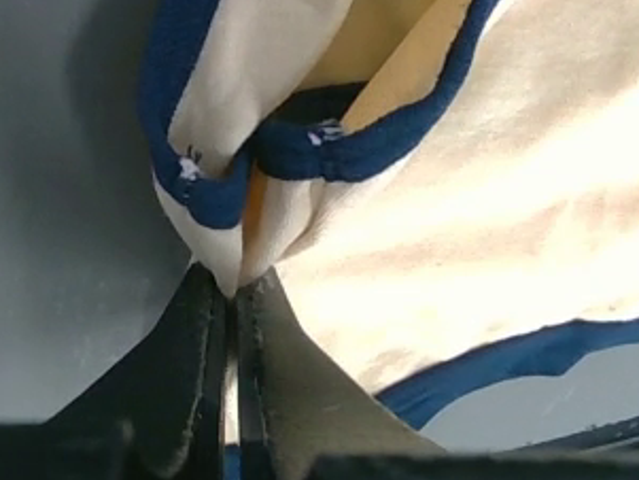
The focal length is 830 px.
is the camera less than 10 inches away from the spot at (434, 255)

yep

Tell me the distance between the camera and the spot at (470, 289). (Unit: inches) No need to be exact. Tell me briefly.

7 inches or so.

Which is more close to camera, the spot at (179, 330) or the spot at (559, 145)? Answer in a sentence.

The closer one is the spot at (179, 330).

